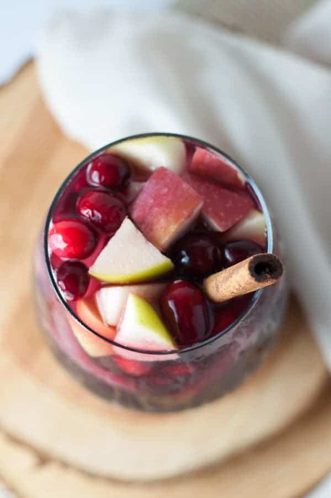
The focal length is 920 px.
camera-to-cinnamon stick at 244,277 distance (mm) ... 261
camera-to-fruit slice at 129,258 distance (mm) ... 295
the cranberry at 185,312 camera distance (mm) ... 288
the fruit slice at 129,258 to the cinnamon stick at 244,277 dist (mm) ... 48
